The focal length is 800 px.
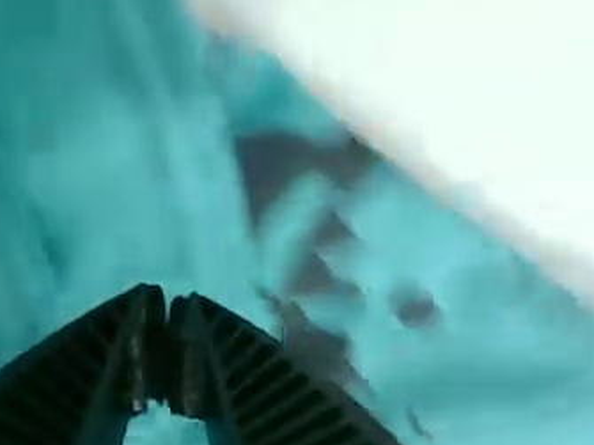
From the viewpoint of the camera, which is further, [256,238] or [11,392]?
[256,238]

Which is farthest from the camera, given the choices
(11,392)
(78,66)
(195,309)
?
(78,66)

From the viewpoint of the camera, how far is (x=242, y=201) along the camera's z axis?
0.178 metres

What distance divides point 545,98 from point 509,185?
0.83 inches

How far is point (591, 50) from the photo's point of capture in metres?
0.187

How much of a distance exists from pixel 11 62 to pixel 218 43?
0.044m

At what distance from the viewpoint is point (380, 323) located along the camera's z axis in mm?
192

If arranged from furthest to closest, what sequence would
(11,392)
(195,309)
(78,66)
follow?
(78,66), (195,309), (11,392)

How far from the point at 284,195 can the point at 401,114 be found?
3.2cm

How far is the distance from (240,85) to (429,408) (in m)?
0.088

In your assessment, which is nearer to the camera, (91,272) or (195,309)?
(195,309)

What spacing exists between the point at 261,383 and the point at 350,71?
0.091 m

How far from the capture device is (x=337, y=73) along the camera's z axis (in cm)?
18.0

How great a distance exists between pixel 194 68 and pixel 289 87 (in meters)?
0.022

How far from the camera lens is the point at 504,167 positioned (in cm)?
19.1

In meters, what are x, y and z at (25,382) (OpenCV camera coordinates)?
(-0.037, 0.022, 0.106)

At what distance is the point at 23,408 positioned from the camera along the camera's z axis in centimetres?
10.1

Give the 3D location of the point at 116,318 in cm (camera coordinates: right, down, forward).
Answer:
(-2.9, 1.5, 12.5)

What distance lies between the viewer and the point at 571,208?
19.7 cm

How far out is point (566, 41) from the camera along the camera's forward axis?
0.608ft

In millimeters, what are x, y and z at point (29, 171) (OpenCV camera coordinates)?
(-58, -11, 168)

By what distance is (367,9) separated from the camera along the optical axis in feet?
0.580
